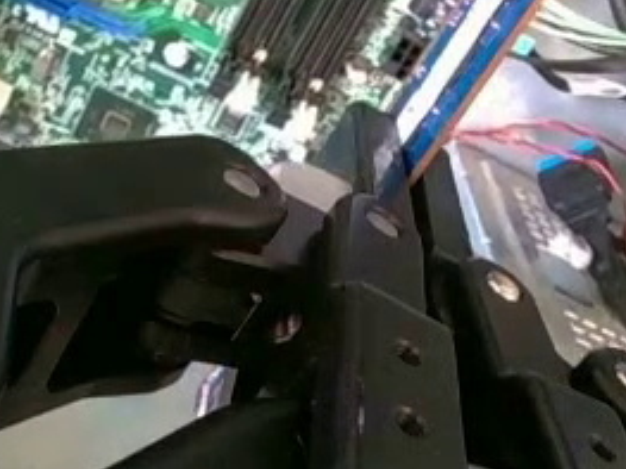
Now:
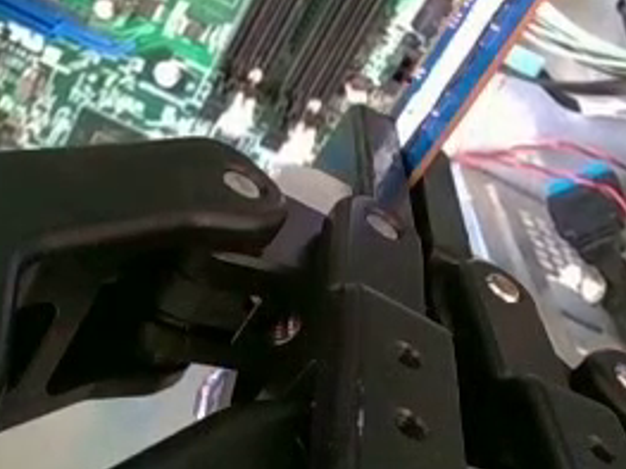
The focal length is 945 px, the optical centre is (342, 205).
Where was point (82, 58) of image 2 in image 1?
[95, 39]
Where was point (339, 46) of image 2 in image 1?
[340, 28]
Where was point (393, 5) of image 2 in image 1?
out of view
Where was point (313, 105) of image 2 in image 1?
[314, 85]
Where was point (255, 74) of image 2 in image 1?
[260, 54]
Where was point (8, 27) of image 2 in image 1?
[25, 9]
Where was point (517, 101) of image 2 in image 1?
[510, 82]
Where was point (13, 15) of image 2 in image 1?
out of view
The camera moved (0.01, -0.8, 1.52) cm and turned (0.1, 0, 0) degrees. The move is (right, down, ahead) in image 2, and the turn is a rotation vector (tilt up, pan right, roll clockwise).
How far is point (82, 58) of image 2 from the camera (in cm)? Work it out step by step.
Same point in image 1: (95, 39)
Lens distortion: small
Without the rotation = (95, 39) rotated by (-0.1, 0, 0) degrees = (95, 41)
Parallax in y = 41 − 58 = -17 px
Pixels from centre = 41 − 205 = -164 px
Depth = (focal length × move down − pixels from centre × move ahead) ÷ parallax = (945 × (-0.8) − (-164) × 1.52) ÷ (-17) = (-756 − (-249.28)) ÷ (-17) = -506.72 ÷ (-17) = 29.8 cm
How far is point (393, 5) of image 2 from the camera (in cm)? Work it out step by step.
Same point in image 1: out of view, so can't triangulate
Estimated depth ≈ 28.4 cm
